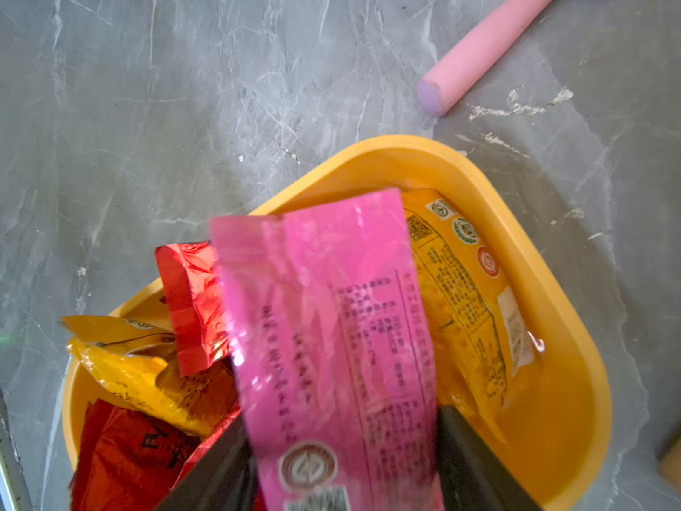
Q: In three-dimensional space, how far apart are point x=299, y=252 and point x=287, y=457? I need it in centimeters. Digits only.
A: 4.9
Q: Point x=601, y=140 is how far from point x=343, y=442? I need it in centimeters. Digits only.
A: 21.7
Q: Need to know the nearer one: point x=287, y=457 or point x=601, y=140.
A: point x=287, y=457
